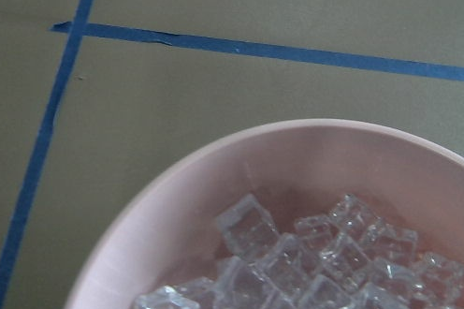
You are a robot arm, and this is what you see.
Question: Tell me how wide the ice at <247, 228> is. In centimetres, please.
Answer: 2.7

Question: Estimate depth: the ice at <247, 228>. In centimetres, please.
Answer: 21.8

